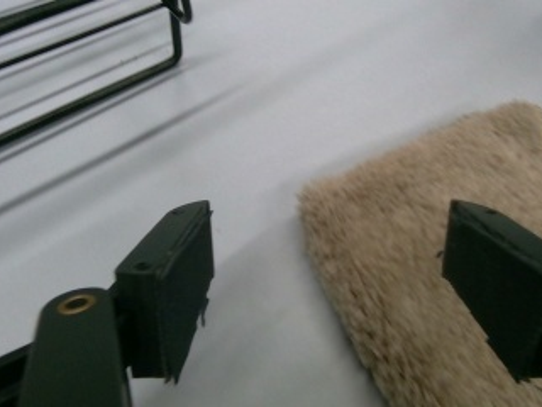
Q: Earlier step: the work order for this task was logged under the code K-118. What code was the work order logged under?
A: The work order was logged under the code K-118.
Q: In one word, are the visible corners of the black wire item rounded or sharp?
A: Rounded
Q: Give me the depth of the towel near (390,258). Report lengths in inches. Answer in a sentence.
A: Measured from the camera, the towel near (390,258) is 5.4 inches away.
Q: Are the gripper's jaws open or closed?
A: They are open.
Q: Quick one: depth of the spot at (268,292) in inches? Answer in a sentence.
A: From where the picture was taken, the spot at (268,292) is about 5.2 inches away.
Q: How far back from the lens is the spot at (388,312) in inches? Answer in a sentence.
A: The range from the camera to the spot at (388,312) is 5.0 inches.
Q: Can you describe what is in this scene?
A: A fluffy beige cloth lies on a plain white surface, partly out of view on the right. Part of a black wire rack or basket shows in the upper left. The two dark jaws of a gripper are in the foreground.
